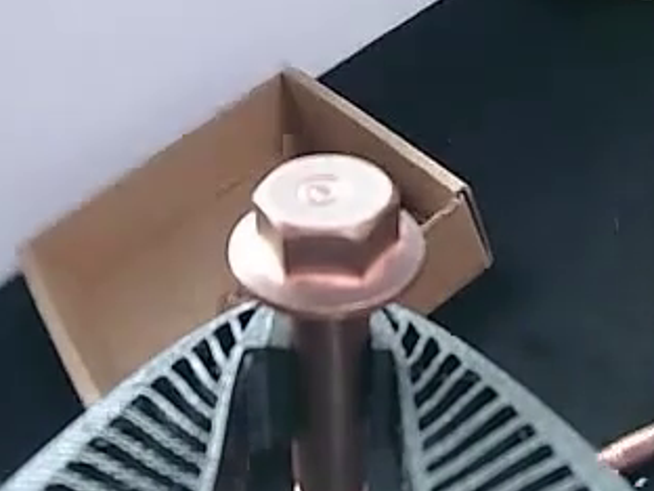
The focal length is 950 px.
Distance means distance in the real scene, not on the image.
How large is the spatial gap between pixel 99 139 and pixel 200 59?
0.07m

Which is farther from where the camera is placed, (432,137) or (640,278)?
(432,137)

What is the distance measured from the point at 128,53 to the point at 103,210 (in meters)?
0.08

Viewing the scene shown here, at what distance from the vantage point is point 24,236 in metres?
0.49

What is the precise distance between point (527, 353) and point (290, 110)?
0.18 metres

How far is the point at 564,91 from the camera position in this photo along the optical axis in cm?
44.2

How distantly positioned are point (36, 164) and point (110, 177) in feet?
0.12

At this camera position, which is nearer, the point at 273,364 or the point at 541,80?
the point at 273,364

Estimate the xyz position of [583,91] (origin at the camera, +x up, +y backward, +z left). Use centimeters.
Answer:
(7.2, -43.7, -12.1)

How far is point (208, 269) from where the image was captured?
435 mm

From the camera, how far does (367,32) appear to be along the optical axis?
0.52 metres

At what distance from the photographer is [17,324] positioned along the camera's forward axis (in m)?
0.46

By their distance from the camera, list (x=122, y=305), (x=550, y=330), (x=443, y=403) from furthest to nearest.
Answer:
(x=122, y=305)
(x=550, y=330)
(x=443, y=403)

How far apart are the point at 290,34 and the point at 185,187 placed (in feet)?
0.34

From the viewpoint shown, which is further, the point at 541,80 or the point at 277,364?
the point at 541,80

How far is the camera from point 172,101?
1.628 feet

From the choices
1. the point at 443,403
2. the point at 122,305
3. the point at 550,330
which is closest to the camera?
the point at 443,403

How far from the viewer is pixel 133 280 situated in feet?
1.47

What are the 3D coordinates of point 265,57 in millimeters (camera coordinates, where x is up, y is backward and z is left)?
(100, -505, 33)

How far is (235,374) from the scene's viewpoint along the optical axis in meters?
0.11

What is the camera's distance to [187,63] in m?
0.49

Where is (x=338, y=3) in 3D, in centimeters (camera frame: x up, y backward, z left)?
(13.1, -50.7, -0.6)
